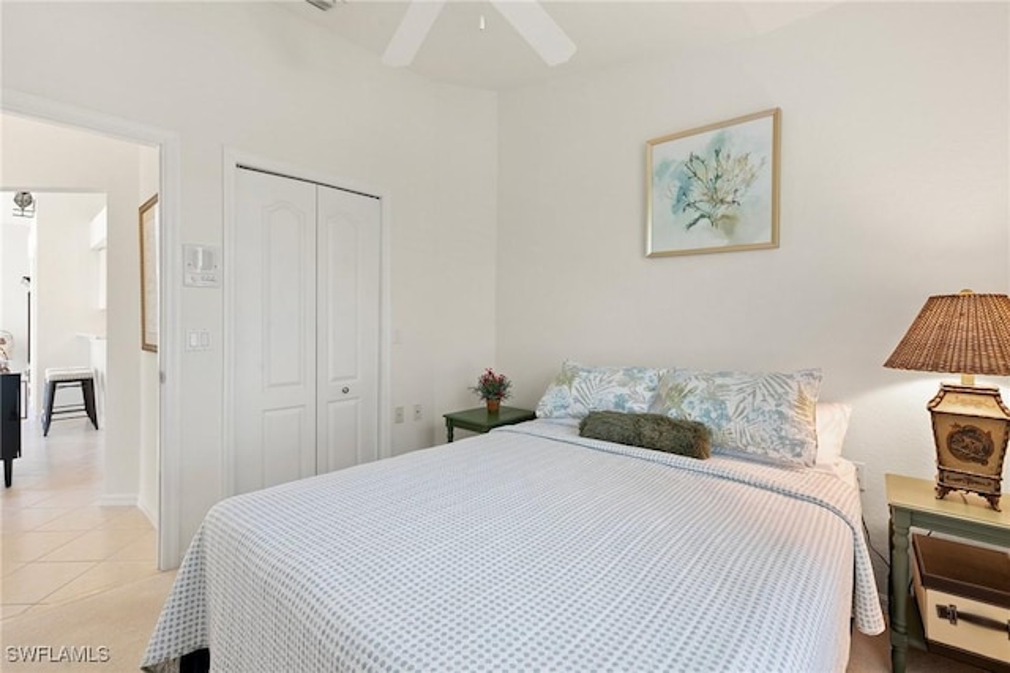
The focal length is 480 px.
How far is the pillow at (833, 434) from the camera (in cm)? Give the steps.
Edges: (830, 402), (830, 465)
Real size ~ 27.1 cm
Apparent size = 465 - 402 = 63 px
Distance from the camera = focal length * real size / apparent size = 480 * 27.1 / 63 = 206.5 cm
